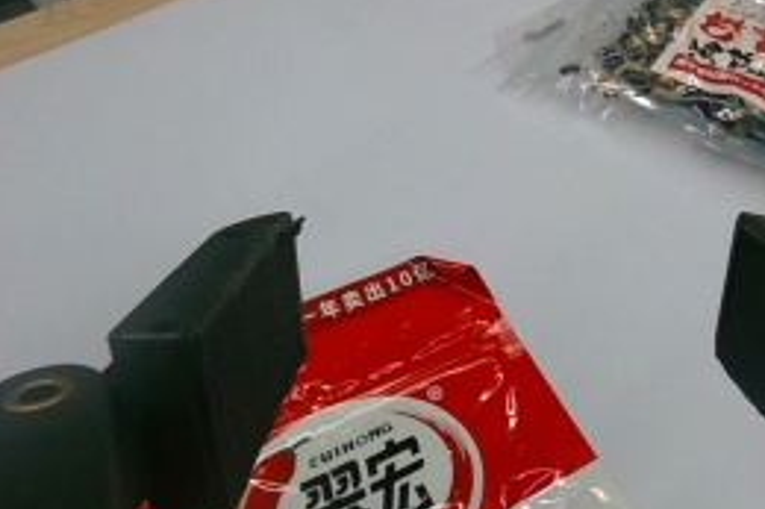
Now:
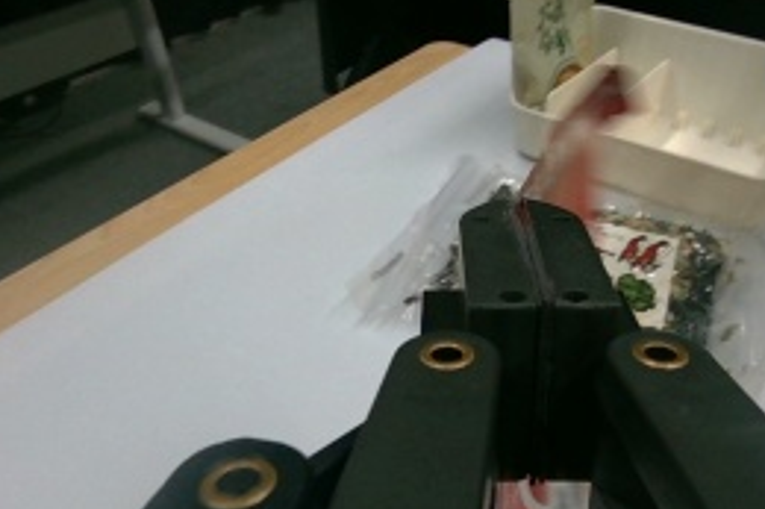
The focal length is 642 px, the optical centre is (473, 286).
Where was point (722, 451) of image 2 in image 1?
on the gripper
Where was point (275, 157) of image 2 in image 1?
out of view
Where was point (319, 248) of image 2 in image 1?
[465, 0]
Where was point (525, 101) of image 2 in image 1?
out of view
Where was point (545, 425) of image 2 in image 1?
moved
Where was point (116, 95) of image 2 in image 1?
out of view
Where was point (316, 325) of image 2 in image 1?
[450, 82]
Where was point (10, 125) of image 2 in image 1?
out of view
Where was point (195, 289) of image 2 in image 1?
[317, 21]
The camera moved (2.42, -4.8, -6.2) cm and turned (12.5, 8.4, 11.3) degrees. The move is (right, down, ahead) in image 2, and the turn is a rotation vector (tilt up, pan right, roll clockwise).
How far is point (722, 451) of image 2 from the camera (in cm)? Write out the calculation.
Same point in image 1: it moves with the camera, so can't triangulate
Estimated depth ≈ 6.1 cm
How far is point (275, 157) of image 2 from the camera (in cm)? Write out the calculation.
Same point in image 1: out of view, so can't triangulate
Estimated depth ≈ 56.4 cm
